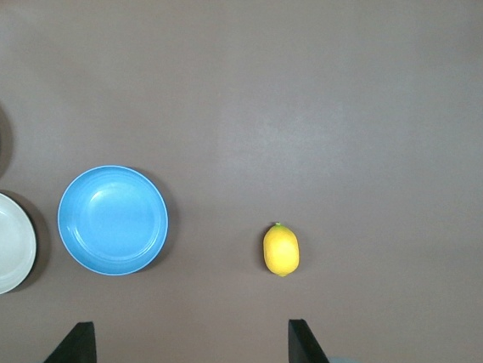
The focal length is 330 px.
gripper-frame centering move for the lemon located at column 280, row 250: right by 123 mm, down by 58 mm
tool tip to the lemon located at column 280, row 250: 396 mm
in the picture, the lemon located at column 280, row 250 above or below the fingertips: above
